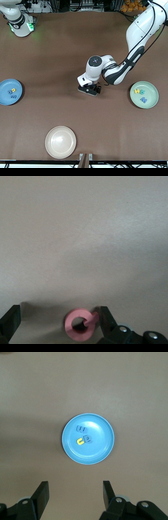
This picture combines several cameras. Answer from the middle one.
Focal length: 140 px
(1) Relative to the gripper, how far over to the left or right is the pink letter at column 79, row 328? Reply in plain English.
Solution: 22 millimeters to the right to line up with the pink letter at column 79, row 328.
